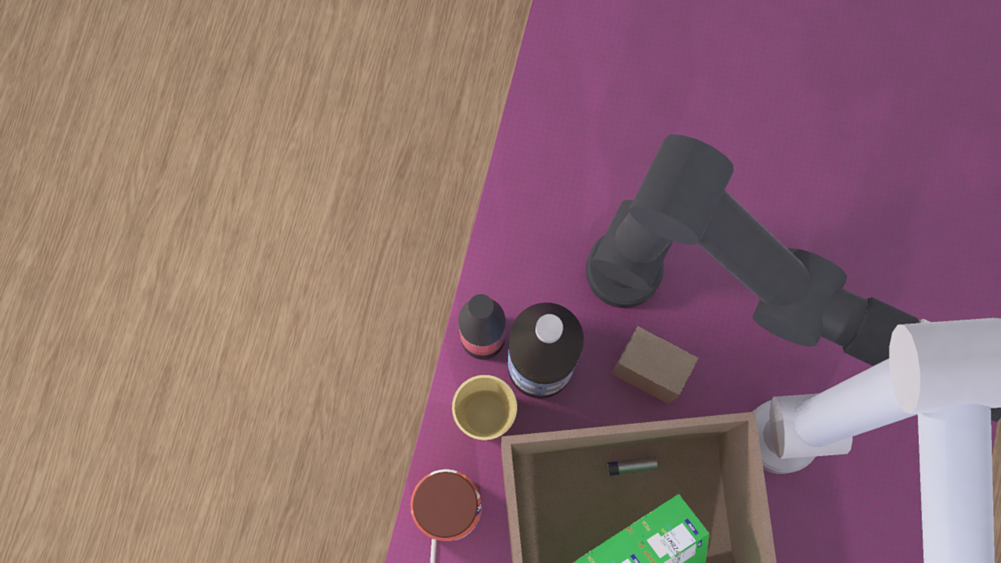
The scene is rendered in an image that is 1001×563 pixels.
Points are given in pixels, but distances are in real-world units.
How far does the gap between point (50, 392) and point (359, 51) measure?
0.932m

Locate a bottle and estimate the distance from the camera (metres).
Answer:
[543, 349], 1.420 metres

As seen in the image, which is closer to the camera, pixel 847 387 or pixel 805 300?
pixel 847 387

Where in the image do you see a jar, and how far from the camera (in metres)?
(446, 505), 1.557 metres

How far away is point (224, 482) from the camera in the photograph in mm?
2421

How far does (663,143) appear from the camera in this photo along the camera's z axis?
4.263 ft

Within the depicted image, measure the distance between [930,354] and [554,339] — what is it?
48.2cm

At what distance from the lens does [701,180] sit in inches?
49.62

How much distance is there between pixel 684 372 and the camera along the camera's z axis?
159.3cm

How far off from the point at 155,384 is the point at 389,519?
53.7cm

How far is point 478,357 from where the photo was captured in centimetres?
168.2

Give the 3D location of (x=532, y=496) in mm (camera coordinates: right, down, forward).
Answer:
(43, 286, 1656)

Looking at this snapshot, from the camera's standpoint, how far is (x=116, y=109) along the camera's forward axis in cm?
258.0

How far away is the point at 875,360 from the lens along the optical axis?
1406 millimetres

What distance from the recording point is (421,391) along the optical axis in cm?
245.9

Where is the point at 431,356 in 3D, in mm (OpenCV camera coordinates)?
(-138, 149, 2474)

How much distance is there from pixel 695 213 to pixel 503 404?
0.513m

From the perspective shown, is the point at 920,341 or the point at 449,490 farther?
the point at 449,490

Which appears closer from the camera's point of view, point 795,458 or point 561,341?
point 561,341
